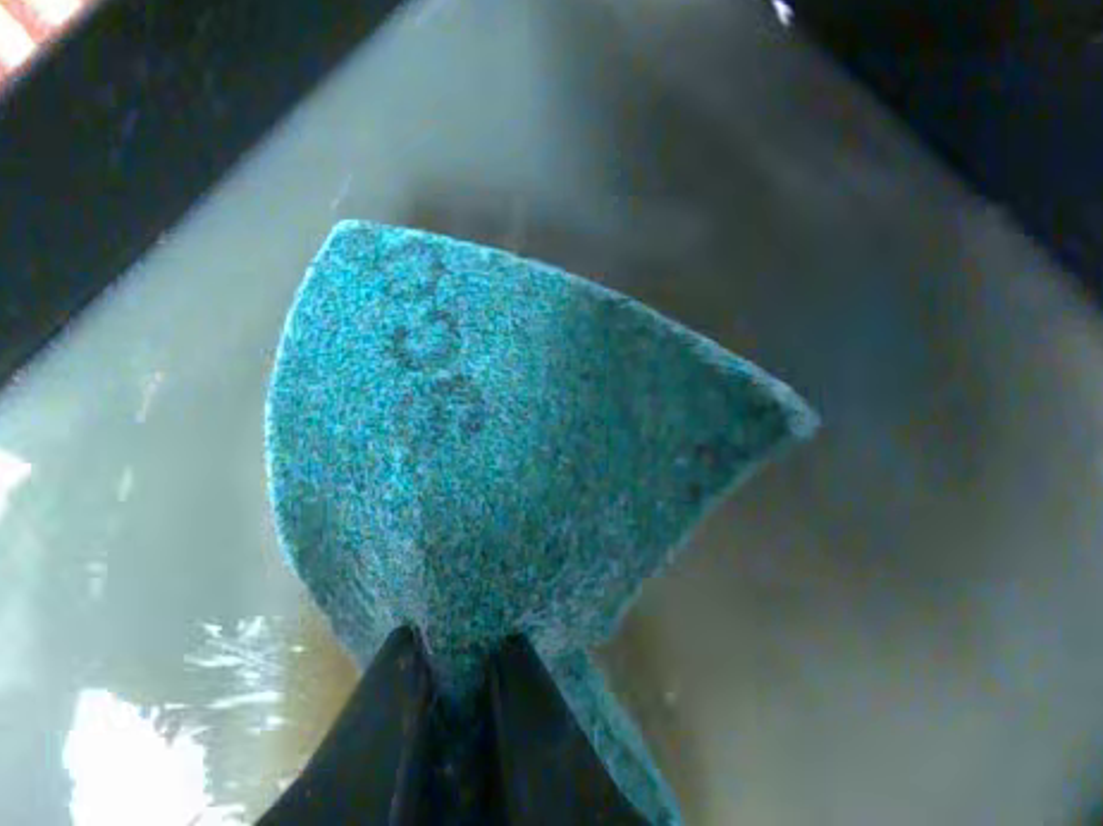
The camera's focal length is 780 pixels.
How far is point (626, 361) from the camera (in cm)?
10.0
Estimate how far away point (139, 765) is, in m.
0.113
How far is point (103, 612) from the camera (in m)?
0.115
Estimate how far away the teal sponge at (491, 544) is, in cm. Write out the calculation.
Actual size ≈ 5.4 cm
Edges: (441, 692), (583, 279)
Size in the image = √((583 − 441)² + (692 − 279)²) = 437 px
Distance from the camera = focal length × actual size / size in the image = 780 × 5.4 / 437 = 9.6 cm
